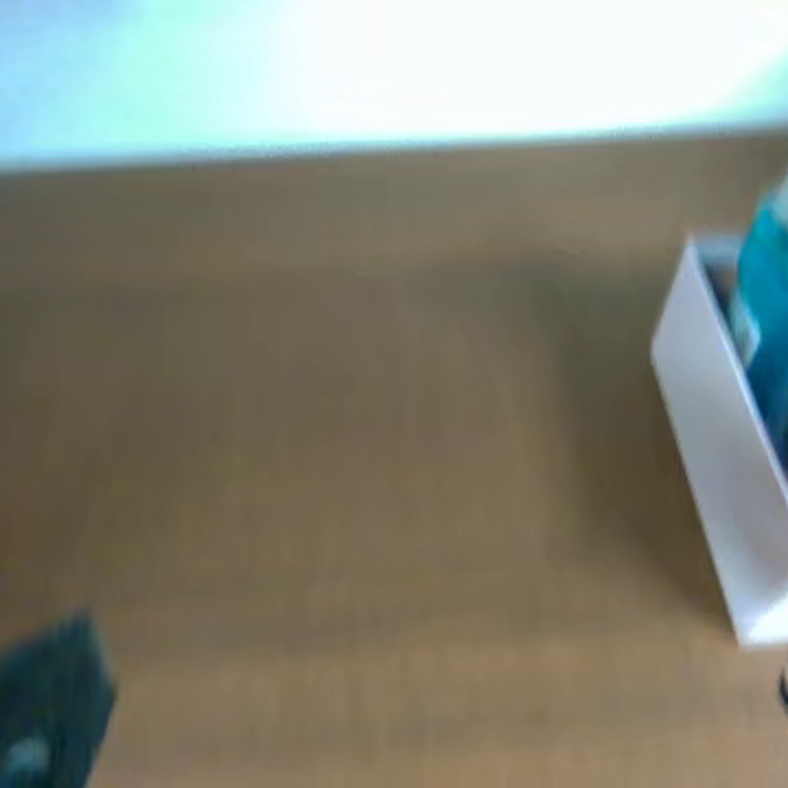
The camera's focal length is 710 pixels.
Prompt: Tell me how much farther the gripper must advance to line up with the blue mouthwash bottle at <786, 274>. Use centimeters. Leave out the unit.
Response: 24.6

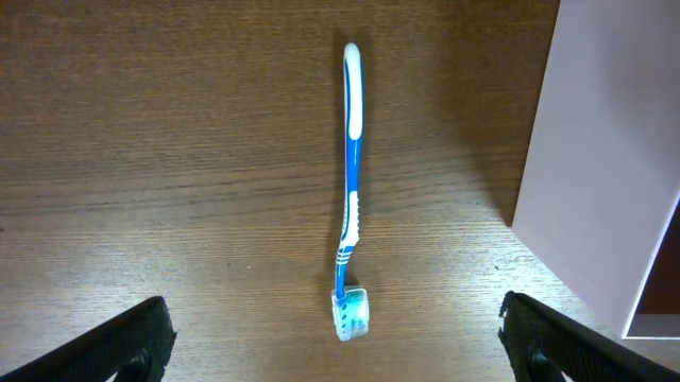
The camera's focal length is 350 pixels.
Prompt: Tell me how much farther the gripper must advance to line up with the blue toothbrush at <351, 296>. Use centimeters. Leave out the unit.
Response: 10.7

